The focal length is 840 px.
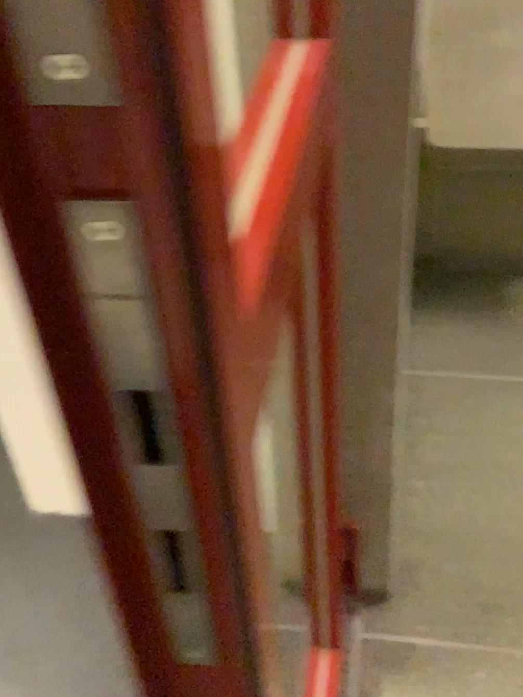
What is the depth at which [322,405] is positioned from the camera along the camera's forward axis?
1111 millimetres

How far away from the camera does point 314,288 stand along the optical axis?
104 centimetres

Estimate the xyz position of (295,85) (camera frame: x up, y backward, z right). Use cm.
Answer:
(22, -68, 3)

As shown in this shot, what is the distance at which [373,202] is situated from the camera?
1.02 metres

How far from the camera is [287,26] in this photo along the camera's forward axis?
2.35 ft

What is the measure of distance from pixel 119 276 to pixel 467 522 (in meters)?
1.45

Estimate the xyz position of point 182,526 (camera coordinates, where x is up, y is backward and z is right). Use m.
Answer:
(-0.09, -0.46, -0.04)

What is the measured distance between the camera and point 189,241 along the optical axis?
0.34 m

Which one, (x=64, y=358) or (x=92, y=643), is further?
(x=92, y=643)

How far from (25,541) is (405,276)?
1.10m

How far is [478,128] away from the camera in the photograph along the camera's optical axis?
6.44ft

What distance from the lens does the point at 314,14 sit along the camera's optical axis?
2.39 ft

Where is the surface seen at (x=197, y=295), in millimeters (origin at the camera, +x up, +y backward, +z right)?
(23, -362, -27)

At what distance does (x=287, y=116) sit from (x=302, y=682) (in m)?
0.97

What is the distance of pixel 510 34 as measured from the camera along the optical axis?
2393mm

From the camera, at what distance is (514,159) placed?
6.30ft

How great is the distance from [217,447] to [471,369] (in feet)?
5.46

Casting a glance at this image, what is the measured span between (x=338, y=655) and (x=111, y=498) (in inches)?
44.1

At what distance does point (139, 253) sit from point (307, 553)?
0.96m
